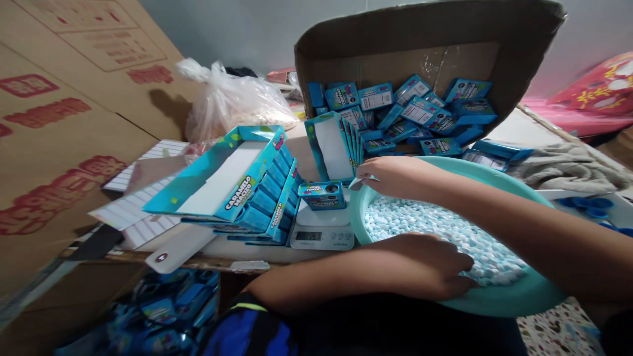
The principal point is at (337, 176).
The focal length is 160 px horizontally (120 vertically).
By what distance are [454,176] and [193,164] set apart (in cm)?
34.4

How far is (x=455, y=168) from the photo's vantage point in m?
0.320

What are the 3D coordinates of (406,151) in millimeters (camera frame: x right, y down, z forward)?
(214, -103, 490)

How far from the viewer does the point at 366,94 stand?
0.469m

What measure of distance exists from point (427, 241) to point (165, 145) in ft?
2.706

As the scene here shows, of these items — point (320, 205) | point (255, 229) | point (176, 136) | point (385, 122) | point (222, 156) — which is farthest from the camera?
point (176, 136)

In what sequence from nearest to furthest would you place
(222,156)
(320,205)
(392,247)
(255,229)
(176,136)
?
(392,247), (255,229), (222,156), (320,205), (176,136)

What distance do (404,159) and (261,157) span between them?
202mm

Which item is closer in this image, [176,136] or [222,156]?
[222,156]

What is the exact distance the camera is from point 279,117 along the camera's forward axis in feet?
2.074

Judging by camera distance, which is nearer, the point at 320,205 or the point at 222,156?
the point at 222,156

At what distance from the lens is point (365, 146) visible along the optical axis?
1.543ft

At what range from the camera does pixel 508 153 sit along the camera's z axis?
0.391 metres

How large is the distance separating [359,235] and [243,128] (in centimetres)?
32.1

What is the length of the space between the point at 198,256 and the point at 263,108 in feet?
2.053

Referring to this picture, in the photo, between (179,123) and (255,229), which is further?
(179,123)

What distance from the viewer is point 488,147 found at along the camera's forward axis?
1.372 feet

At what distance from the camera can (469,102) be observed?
0.434 m

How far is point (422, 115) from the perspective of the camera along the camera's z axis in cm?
48.4

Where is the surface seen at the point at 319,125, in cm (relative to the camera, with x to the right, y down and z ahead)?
(-4.9, -17.3, 40.7)

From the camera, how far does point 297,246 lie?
0.321 meters

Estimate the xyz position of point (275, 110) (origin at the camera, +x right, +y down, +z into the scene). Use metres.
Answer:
(-0.251, -0.350, 0.628)

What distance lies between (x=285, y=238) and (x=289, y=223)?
0.039 meters
